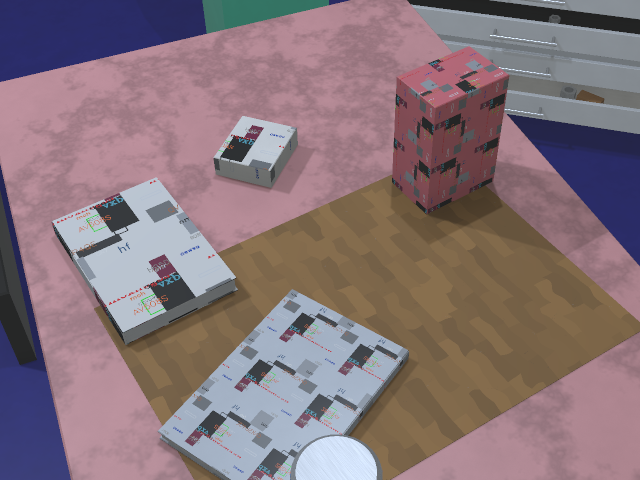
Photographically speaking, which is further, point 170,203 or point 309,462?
point 170,203

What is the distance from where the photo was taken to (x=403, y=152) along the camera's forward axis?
38.69 inches

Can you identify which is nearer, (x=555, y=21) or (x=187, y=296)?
(x=187, y=296)

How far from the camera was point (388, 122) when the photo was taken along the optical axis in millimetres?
1112

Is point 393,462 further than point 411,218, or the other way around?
point 411,218

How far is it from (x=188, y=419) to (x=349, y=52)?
0.602 metres

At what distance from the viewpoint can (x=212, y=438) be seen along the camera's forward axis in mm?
793

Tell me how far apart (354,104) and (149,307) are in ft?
1.322

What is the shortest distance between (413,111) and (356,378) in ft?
0.929

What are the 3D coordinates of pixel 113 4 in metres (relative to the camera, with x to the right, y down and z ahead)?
(-0.697, -0.795, 3.061)

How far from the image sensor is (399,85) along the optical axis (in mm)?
932

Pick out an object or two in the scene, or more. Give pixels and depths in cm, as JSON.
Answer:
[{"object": "book", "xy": [143, 259], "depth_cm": 93.4}]

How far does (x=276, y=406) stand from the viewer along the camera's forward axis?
2.672 feet

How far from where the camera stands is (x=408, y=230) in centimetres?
98.1

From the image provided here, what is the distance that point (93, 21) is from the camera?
9.813 feet

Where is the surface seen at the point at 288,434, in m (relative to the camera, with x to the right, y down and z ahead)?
(-0.028, 0.170, 0.794)

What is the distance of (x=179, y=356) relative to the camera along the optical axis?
871mm

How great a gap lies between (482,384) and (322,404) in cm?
15.1
